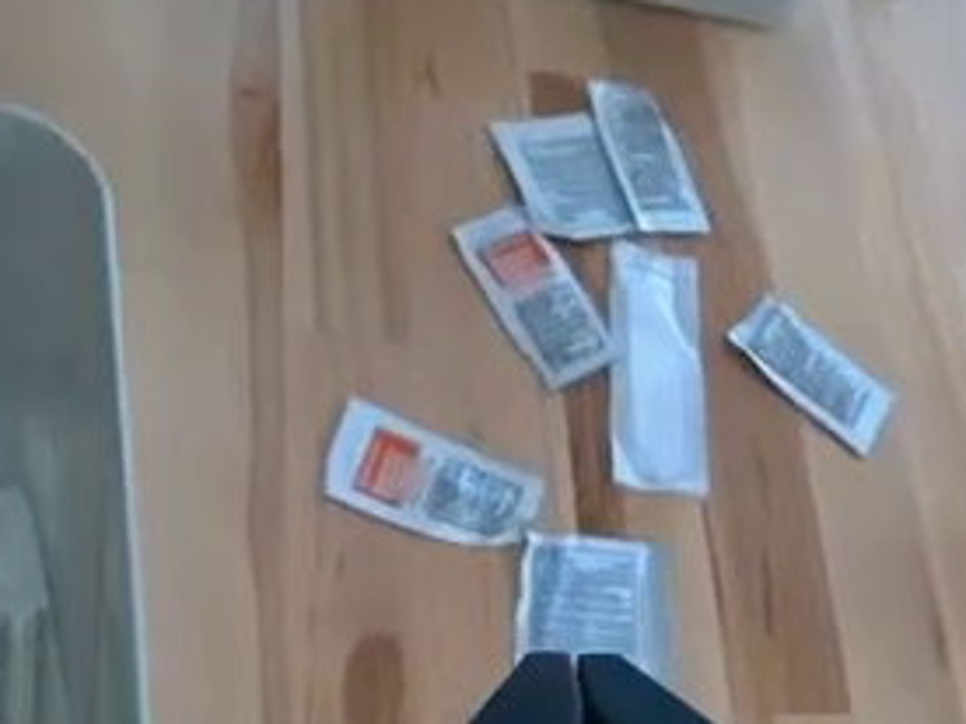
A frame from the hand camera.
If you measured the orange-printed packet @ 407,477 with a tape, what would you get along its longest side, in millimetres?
61
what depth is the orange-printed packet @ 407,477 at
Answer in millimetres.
329
